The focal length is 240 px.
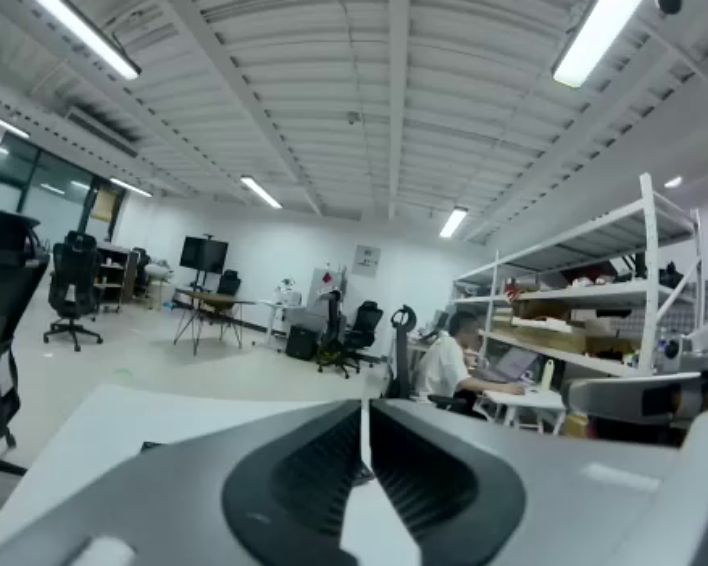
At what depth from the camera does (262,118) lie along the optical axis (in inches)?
91.32

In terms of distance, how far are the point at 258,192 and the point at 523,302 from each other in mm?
3958

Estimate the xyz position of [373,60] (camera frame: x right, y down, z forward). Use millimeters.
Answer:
(140, -1730, 1507)

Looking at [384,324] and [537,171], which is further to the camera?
[384,324]

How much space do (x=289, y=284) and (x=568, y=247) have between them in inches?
155.12

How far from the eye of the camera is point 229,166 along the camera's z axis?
3843 millimetres

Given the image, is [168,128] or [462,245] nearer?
[168,128]

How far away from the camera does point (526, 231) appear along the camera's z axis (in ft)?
10.231

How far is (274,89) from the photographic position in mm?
1960

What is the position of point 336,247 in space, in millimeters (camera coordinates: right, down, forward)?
(-349, -700, 4762)

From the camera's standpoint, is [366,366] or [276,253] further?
[276,253]

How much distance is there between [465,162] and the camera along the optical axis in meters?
2.536

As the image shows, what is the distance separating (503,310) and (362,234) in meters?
3.102

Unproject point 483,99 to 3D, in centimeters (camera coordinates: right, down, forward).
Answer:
(106.5, -154.1, 160.9)

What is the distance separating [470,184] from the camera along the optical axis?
9.732ft

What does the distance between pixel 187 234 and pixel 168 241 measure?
587 millimetres

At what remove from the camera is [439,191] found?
3381 mm

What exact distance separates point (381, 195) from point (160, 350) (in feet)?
12.909

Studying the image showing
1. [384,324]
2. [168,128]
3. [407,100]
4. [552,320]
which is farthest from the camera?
[384,324]

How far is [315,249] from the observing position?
4.806 meters

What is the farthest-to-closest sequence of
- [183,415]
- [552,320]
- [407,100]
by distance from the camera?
[407,100], [552,320], [183,415]

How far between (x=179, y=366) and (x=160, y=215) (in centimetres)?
499.6

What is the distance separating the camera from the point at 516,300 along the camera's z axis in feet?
6.803
